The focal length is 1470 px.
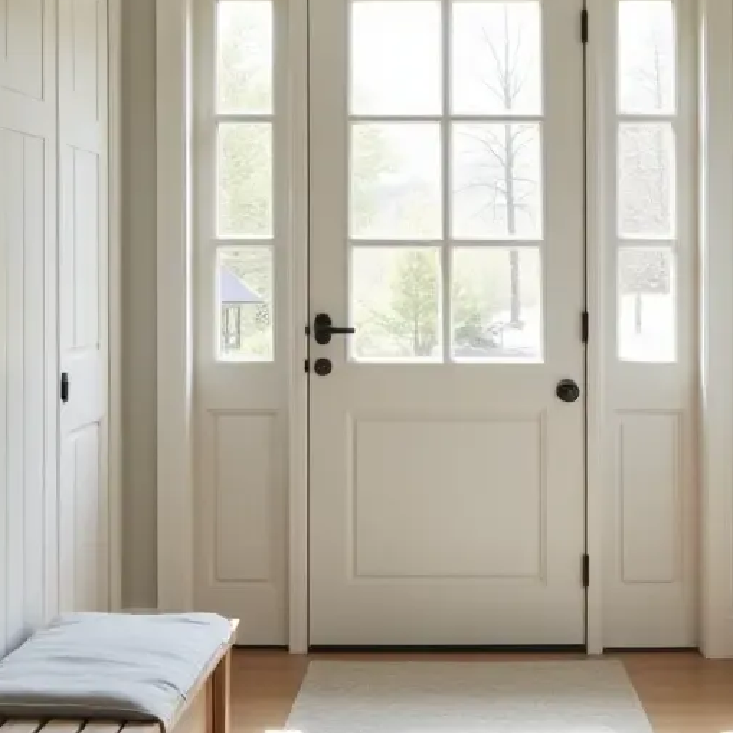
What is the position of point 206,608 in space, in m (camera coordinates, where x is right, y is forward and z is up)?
(-0.48, 4.52, -0.74)

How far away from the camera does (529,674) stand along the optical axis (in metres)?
4.24

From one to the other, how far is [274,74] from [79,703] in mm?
2372

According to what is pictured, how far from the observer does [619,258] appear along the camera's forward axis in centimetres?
444

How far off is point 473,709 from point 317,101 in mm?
1838

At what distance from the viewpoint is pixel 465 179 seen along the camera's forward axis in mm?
4423

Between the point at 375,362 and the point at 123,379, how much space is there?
0.75m

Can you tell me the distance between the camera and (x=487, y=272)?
443cm

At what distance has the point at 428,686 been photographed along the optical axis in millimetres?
4144

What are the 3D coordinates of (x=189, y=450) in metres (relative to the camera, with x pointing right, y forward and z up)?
(-0.53, 4.46, -0.25)

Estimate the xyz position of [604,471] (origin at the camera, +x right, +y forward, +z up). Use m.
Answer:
(0.72, 4.43, -0.32)

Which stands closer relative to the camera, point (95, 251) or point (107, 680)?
point (107, 680)

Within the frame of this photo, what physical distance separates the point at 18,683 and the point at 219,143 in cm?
219

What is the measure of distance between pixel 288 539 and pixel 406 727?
89cm

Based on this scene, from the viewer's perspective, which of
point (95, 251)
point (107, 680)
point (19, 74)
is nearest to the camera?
point (107, 680)

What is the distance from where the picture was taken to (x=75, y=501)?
3856 millimetres

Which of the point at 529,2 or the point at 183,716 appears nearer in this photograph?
the point at 183,716

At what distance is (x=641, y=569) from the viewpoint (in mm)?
4470

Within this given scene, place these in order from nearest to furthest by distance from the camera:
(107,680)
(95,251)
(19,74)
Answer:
1. (107,680)
2. (19,74)
3. (95,251)

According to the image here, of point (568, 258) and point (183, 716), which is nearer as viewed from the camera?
point (183, 716)

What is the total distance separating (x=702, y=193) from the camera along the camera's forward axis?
14.3ft

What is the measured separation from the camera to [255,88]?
4.49m

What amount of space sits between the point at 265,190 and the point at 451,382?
2.68 feet
